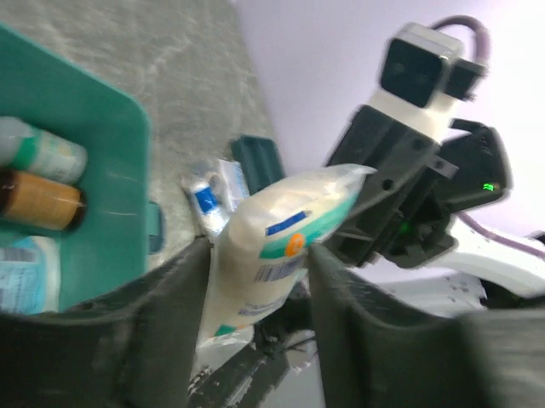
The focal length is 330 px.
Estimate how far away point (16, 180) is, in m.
0.263
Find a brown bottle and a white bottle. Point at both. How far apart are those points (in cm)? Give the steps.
Brown bottle: at (32, 200), depth ≈ 27.0 cm
White bottle: at (32, 150), depth ≈ 27.9 cm
Offset in the image plane ≈ 4.3 cm
Depth offset = 27.9 - 27.0 = 0.9 cm
Total distance = sqrt(offset in the image plane^2 + depth offset^2) = sqrt(4.3^2 + 0.9^2) = 4.4 cm
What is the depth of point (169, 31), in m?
0.572
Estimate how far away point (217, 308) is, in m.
0.147
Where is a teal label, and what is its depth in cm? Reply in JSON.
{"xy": [273, 250], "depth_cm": 12.7}
